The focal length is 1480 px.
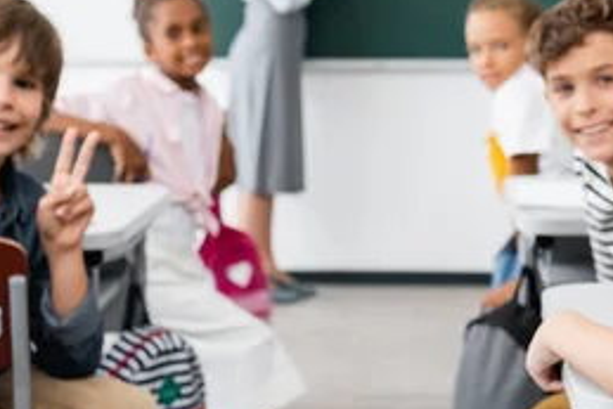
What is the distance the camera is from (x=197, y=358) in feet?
10.0

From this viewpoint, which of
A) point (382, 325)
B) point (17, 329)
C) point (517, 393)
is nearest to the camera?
point (17, 329)

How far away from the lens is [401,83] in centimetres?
562

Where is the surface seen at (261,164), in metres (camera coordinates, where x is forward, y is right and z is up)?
(5.47, -0.16, 0.15)

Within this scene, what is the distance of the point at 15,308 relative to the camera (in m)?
1.99

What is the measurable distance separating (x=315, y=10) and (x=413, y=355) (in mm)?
1538

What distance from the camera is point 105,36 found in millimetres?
5640

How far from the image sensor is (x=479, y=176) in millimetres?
5672

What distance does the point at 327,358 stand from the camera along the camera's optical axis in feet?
15.2

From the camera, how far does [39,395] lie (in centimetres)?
221

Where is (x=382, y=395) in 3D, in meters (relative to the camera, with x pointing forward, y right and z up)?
(4.20, 0.21, -0.54)

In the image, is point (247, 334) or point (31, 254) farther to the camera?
point (247, 334)

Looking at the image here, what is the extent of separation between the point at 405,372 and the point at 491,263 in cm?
137

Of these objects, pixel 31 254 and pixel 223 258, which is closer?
pixel 31 254

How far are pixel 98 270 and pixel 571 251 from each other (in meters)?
0.99

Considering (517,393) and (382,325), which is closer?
(517,393)

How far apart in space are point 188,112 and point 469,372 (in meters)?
1.28

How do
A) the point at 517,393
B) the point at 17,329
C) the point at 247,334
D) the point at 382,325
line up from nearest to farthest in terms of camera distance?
the point at 17,329, the point at 517,393, the point at 247,334, the point at 382,325

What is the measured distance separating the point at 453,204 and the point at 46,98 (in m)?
3.48

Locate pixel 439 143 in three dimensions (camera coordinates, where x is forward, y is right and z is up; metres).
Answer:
(5.66, 0.51, 0.23)

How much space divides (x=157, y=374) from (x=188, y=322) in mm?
356

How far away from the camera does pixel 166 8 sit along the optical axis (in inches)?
143

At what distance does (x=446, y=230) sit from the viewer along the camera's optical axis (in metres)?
5.73
